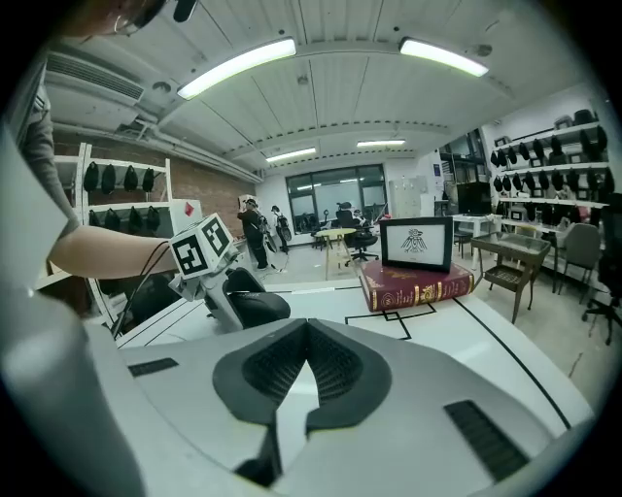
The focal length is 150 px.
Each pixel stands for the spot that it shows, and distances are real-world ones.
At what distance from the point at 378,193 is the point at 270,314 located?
4892mm

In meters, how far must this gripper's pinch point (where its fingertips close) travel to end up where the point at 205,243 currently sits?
0.170

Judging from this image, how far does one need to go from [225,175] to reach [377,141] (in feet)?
12.534

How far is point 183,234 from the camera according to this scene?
170mm

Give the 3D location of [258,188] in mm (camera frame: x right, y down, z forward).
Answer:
(-1720, -1878, 4442)

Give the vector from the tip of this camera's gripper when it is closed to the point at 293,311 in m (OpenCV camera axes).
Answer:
(-0.029, 0.085, 0.189)

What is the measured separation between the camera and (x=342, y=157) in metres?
4.092

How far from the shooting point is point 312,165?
4.206m

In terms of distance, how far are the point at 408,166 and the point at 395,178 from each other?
699 mm

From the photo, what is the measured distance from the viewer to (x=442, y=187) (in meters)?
3.934

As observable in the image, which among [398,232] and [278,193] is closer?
[398,232]

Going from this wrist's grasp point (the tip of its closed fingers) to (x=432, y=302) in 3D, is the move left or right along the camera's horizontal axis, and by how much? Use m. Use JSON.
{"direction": "right", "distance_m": 0.243}

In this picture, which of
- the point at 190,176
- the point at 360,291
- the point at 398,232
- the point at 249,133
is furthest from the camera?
the point at 249,133

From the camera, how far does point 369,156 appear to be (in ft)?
13.172

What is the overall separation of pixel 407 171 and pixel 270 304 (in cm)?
557.5

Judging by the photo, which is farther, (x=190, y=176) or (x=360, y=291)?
(x=190, y=176)

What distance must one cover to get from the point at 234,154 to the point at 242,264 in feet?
12.476

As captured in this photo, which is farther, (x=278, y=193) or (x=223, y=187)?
(x=278, y=193)

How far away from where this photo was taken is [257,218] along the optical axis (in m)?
2.906

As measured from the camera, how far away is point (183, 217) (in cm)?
149.5

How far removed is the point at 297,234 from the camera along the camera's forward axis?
4.498m

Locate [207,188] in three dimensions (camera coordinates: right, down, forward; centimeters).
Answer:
(-222.0, -124.0, 265.2)

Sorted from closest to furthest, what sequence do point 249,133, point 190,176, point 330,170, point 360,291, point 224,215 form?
1. point 360,291
2. point 190,176
3. point 249,133
4. point 224,215
5. point 330,170

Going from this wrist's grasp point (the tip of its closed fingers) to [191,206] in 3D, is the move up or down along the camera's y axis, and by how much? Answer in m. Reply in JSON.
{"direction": "up", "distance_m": 0.601}

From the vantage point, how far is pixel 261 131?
245.0 centimetres

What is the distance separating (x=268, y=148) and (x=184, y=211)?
2.336 m

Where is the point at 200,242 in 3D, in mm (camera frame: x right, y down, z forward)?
(-152, -6, 175)
